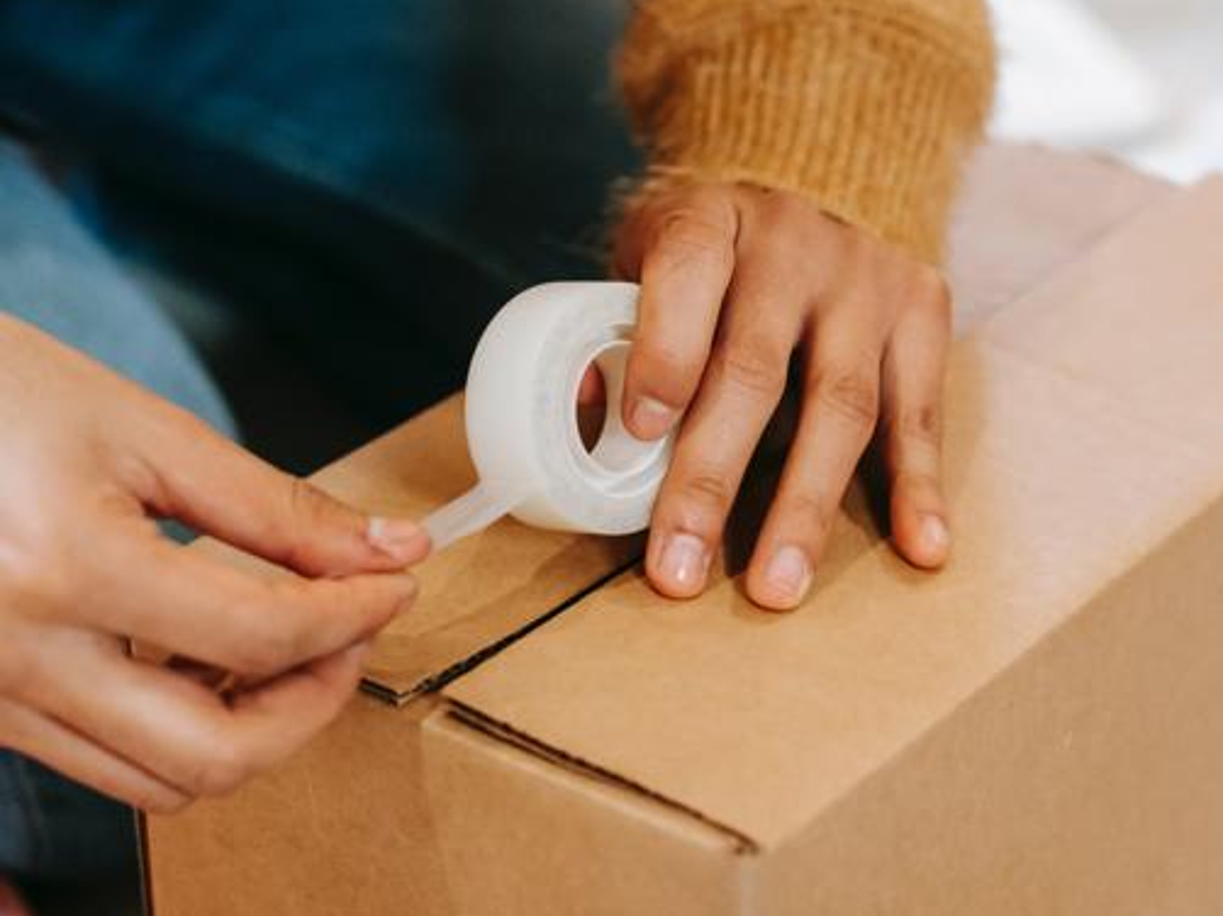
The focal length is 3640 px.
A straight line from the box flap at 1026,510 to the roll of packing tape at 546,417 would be 13.3 cm long.
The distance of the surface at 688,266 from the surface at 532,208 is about 28.7 cm.
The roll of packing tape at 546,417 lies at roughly 88.5 cm from the camera.
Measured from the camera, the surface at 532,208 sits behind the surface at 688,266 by 28.0 cm.
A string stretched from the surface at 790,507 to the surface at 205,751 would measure 16.9 cm.
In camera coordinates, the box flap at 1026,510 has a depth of 93.6 cm.
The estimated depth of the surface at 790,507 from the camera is 90.7 cm.
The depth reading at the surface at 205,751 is 81.6 cm.
